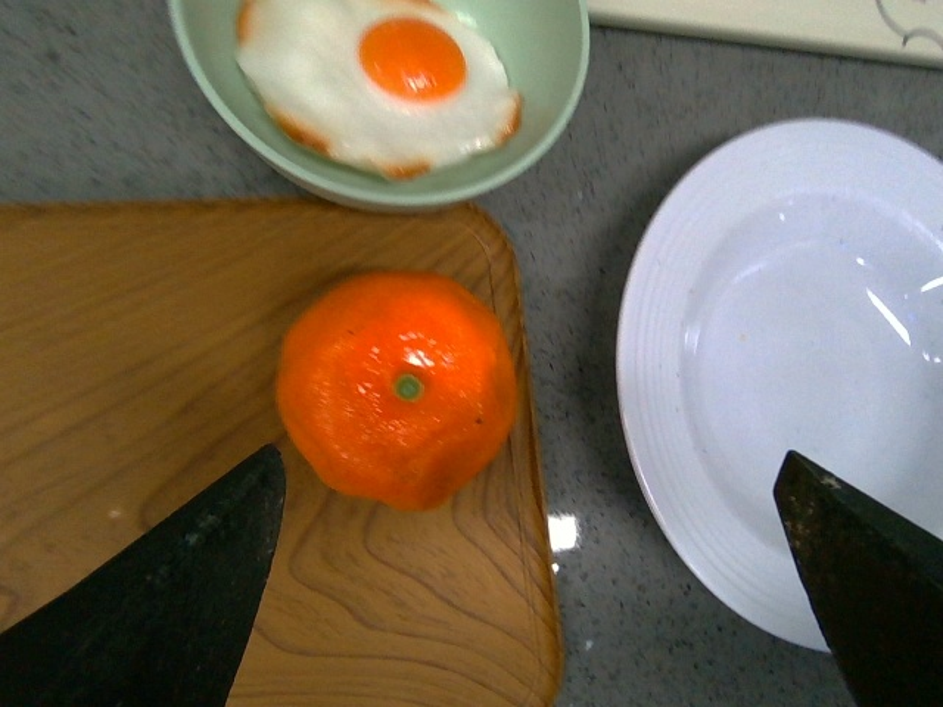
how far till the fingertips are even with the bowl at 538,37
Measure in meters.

The axial distance from the jaws to the bowl at 538,37 is 0.169 meters.

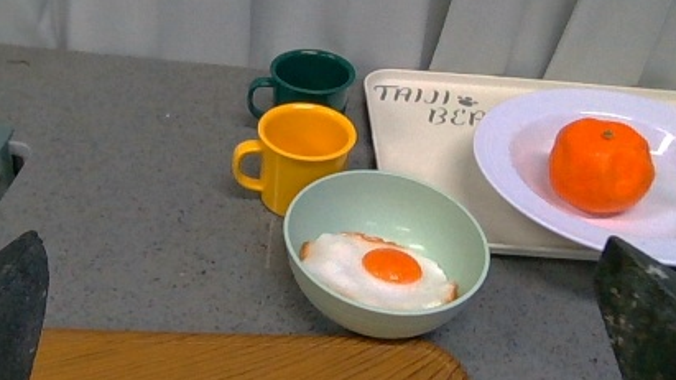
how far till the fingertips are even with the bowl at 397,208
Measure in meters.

The axial distance from the jaws to the bowl at 397,208 is 0.309 meters.

